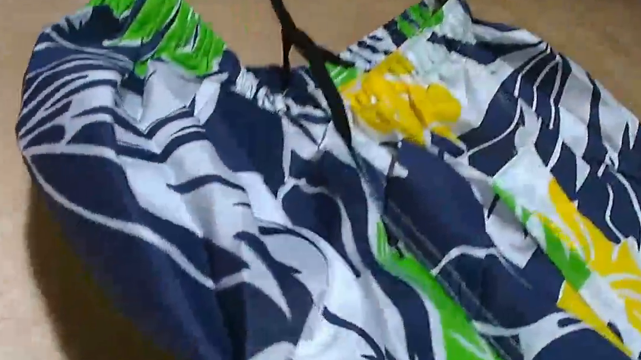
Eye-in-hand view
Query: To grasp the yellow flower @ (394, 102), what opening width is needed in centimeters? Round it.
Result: approx. 6 cm
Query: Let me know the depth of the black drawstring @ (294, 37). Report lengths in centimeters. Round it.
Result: approx. 36 cm
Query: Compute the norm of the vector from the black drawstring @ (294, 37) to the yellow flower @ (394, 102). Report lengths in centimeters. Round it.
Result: approx. 8 cm
